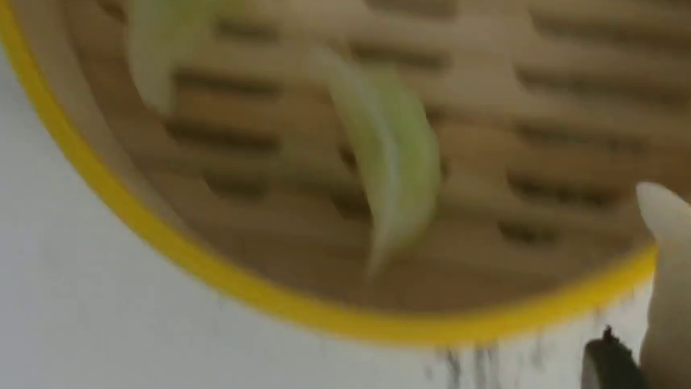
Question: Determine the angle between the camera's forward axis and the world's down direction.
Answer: 7°

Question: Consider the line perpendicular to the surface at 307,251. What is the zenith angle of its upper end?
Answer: 13°

